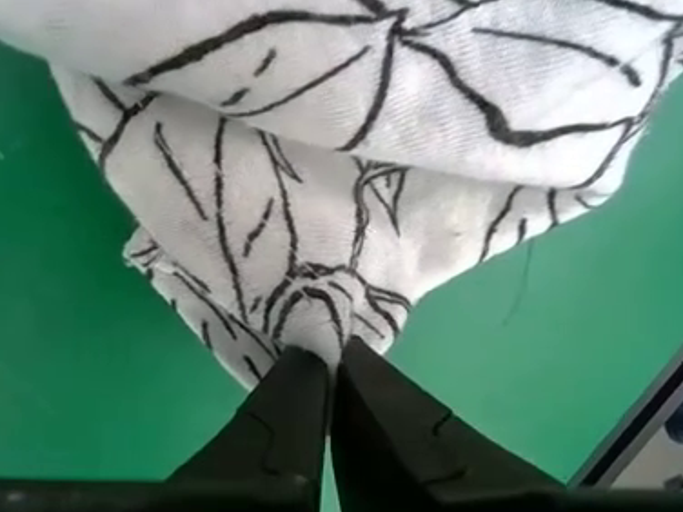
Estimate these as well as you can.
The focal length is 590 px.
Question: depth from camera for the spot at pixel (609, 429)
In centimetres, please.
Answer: Its depth is about 19.1 centimetres.

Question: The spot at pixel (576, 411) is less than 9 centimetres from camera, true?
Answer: no

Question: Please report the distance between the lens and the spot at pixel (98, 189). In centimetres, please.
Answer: 10.7 centimetres from the camera.

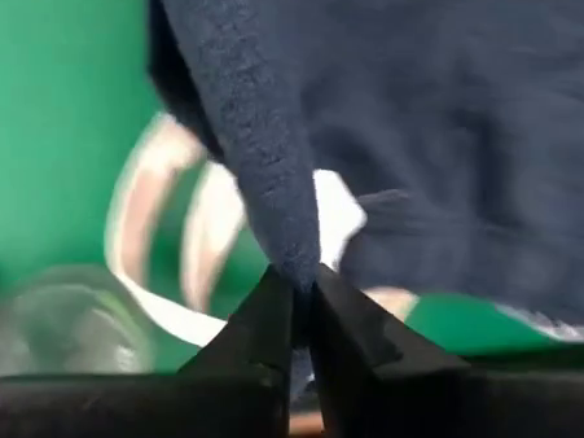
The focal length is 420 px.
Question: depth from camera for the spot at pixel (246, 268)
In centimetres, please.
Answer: Its depth is about 22.0 centimetres.

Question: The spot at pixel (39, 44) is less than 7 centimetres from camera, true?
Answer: no

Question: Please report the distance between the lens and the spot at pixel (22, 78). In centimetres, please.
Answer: 16.8 centimetres from the camera.

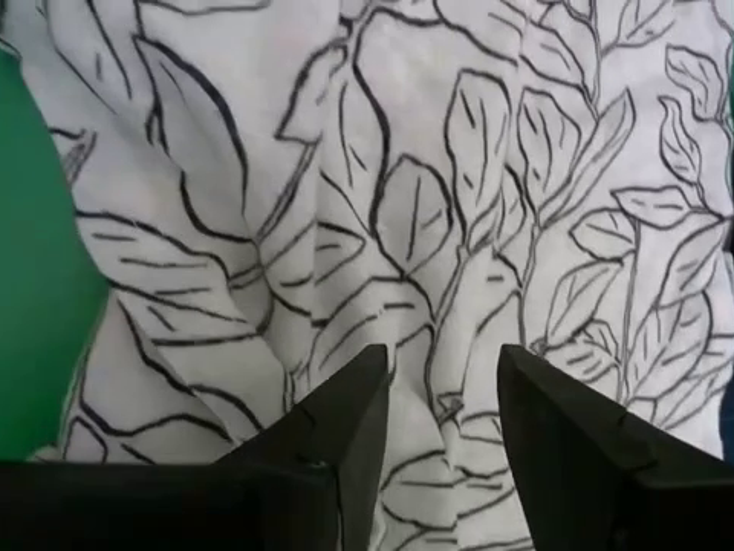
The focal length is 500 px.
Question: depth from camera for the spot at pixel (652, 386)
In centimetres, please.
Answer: Its depth is about 17.6 centimetres.

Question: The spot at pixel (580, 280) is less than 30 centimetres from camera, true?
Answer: yes

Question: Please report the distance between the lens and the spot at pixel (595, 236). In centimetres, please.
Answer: 17.1 centimetres from the camera.

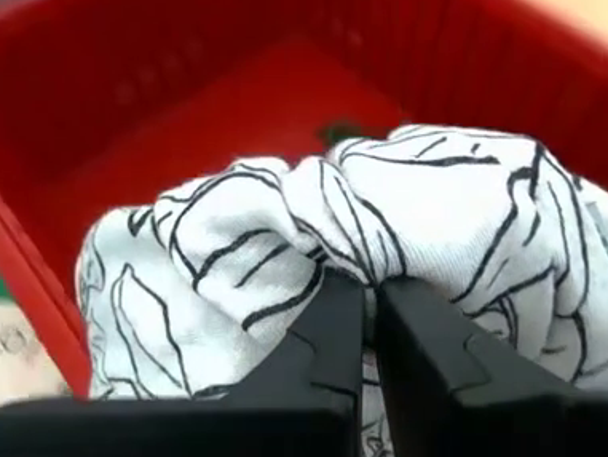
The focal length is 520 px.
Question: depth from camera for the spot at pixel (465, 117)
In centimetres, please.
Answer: Its depth is about 52.6 centimetres.

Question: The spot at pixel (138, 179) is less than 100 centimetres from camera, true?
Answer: yes

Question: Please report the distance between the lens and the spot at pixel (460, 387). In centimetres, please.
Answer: 6.1 centimetres from the camera.

